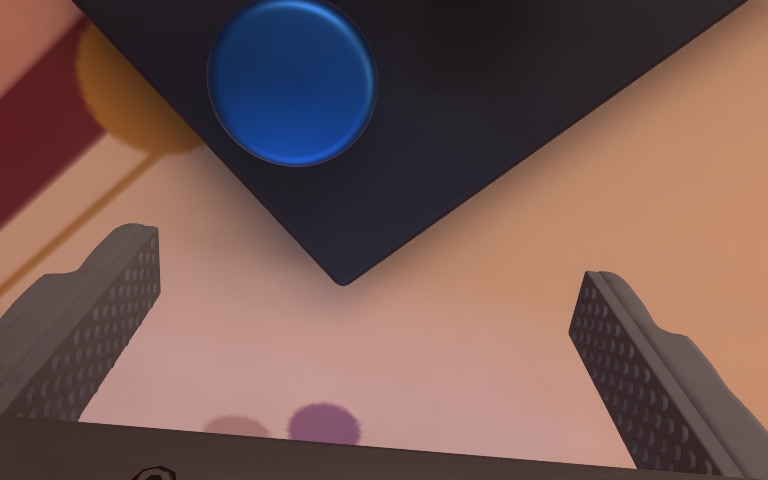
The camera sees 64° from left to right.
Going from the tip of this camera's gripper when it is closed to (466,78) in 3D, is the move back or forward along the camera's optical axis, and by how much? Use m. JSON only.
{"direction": "forward", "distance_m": 0.019}

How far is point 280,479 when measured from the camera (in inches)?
2.72

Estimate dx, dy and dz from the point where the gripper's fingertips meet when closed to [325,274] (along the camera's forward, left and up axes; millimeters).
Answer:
(69, 19, -2)

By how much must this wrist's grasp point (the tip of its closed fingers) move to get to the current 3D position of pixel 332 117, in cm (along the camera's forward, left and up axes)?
(-0.4, 1.0, 4.3)

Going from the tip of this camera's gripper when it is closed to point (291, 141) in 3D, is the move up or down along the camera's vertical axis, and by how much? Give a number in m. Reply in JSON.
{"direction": "up", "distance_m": 0.037}

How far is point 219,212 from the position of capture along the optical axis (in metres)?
0.22

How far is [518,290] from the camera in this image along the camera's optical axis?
0.23 metres

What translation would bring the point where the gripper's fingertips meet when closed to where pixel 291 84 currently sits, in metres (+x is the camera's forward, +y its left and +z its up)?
(-0.008, 0.020, 0.050)

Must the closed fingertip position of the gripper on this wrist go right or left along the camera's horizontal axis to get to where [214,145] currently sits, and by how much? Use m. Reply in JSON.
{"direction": "left", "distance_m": 0.049}

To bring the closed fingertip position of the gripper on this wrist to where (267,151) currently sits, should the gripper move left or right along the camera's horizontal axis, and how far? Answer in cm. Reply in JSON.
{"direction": "left", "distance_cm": 2.8}

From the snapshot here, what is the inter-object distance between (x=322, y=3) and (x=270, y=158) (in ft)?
0.14

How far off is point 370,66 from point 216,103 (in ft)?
0.13

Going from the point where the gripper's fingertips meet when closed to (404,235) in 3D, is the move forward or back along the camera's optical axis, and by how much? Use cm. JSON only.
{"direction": "forward", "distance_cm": 4.0}

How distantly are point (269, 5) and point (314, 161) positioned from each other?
0.04 meters

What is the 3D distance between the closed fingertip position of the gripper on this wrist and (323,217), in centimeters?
4.5

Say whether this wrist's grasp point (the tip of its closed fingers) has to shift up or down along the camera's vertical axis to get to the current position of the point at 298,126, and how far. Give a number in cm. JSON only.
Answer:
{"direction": "up", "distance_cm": 4.1}

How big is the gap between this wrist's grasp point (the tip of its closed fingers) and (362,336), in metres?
0.09

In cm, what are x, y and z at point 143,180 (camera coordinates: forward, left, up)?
(21.6, 8.5, 2.1)

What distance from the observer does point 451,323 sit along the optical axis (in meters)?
0.24

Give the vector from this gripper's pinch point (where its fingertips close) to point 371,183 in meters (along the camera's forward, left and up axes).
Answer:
(0.033, 0.001, 0.029)
